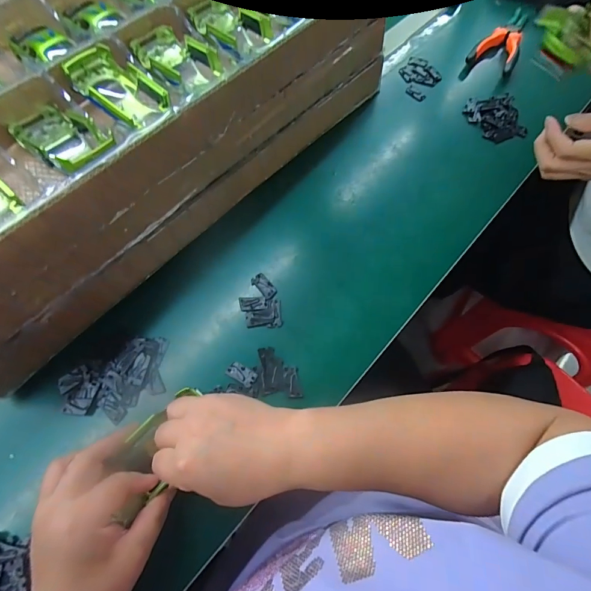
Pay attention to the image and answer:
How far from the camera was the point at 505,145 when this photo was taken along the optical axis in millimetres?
512

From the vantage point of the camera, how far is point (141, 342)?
1.283ft

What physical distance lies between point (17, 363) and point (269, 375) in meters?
0.25

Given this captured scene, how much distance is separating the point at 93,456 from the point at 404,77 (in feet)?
2.15

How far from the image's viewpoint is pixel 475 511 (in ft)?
0.83

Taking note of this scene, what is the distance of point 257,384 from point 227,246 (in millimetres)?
199

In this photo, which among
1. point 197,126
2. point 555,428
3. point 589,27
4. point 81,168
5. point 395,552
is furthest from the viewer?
point 589,27

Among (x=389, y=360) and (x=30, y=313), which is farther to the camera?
(x=389, y=360)

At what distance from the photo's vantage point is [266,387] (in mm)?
378

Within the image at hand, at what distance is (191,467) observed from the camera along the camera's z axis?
26.5 cm

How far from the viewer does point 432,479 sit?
265 mm

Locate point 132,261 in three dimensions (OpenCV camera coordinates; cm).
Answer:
(-17.5, -3.7, 38.5)

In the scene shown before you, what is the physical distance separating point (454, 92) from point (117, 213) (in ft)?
1.75

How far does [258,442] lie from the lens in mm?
275

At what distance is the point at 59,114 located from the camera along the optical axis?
1.222 feet

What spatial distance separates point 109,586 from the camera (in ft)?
0.85

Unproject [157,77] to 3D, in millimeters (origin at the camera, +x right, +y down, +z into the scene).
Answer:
(-150, -236, 387)

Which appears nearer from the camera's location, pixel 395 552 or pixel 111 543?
pixel 395 552

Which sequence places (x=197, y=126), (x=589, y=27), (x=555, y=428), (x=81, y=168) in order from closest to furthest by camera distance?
(x=555, y=428) < (x=81, y=168) < (x=197, y=126) < (x=589, y=27)

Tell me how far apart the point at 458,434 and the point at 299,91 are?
1.330 ft

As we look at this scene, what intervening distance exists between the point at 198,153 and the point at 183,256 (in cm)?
13.5

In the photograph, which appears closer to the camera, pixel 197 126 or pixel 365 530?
pixel 365 530

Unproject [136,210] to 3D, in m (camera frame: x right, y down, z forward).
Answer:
(-0.154, -0.082, 0.347)
